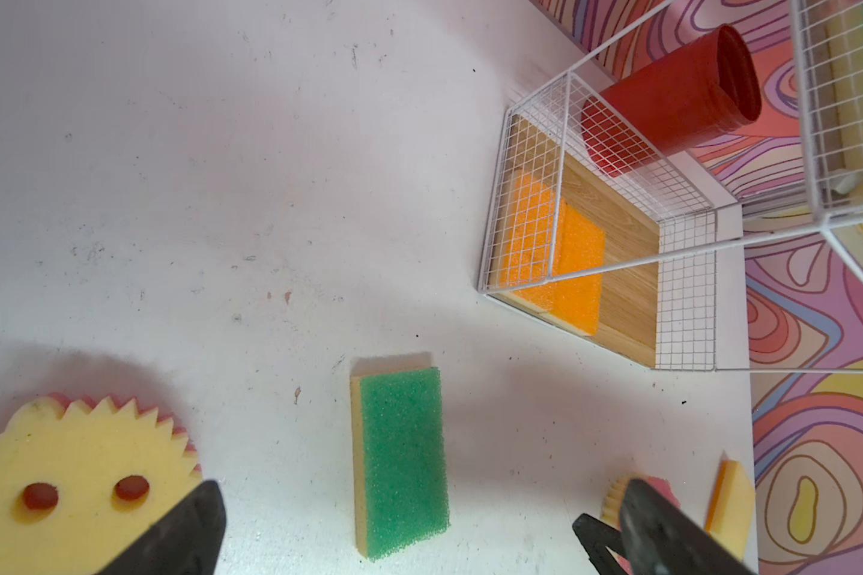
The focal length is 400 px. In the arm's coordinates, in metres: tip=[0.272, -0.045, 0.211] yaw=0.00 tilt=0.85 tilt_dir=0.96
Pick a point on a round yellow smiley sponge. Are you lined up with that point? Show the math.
Round yellow smiley sponge: pixel (39, 514)
Where the gripper would land if lowered straight down: (241, 416)
Offset right in the image ~ -0.087 m
Offset up in the image ~ -0.031 m
Image right, in the arm's axes = (cos(yaw), sin(yaw)) = (cos(0.00), sin(0.00)) = (1.000, 0.000)
Image up, in the arm's axes = (-sin(yaw), cos(yaw)) = (0.000, 1.000)
Move = offset right * image right + offset up * image up = -0.087 * (1.000, 0.000) + (-0.031) * (0.000, 1.000) = (-0.087, -0.031) m
Goal = tip + move = (0.272, -0.045) + (-0.087, -0.031) = (0.185, -0.076) m
Distance to move = sqrt((-0.087)**2 + (-0.031)**2) = 0.092 m
Lined up (within 0.02 m)? 0.092 >= 0.02, so no
